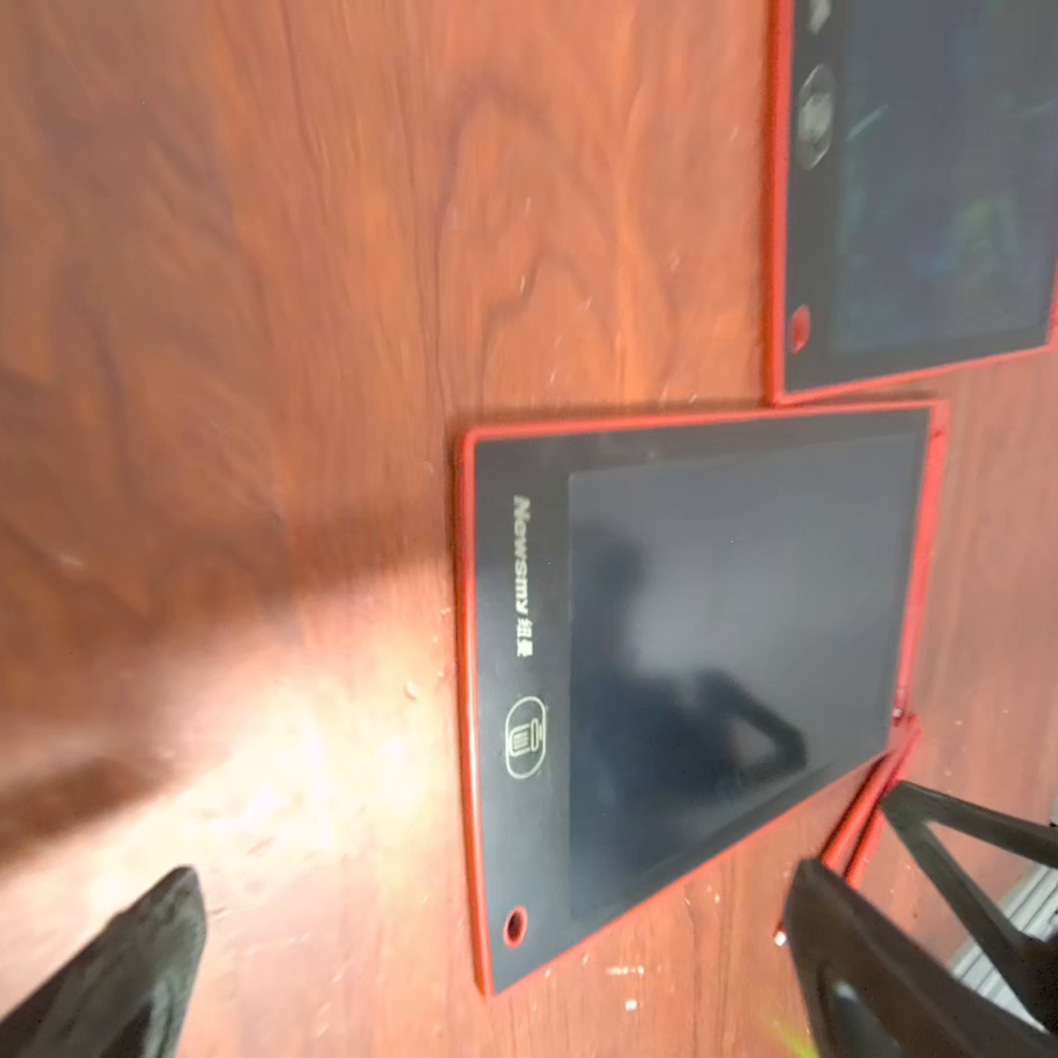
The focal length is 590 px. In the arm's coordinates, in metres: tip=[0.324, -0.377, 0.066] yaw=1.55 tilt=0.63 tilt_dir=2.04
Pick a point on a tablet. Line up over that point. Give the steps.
Tablet: at (693, 578)
Going straight down, the gripper lands at: (391, 750)
Offset right in the image ~ 0.094 m
Offset up in the image ~ 0.025 m
Image right, in the arm's axes = (cos(yaw), sin(yaw)) = (cos(1.55), sin(1.55)) = (0.021, 1.000)
Image up, in the arm's axes = (-sin(yaw), cos(yaw)) = (-1.000, 0.021)
Move = offset right * image right + offset up * image up = 0.094 * (0.021, 1.000) + 0.025 * (-1.000, 0.021) = (-0.023, 0.095) m
Goal = tip + move = (0.324, -0.377) + (-0.023, 0.095) = (0.301, -0.282) m
Distance to move = sqrt((-0.023)**2 + 0.095**2) = 0.098 m
Lined up already (within 0.02 m)? 0.098 >= 0.02, so no
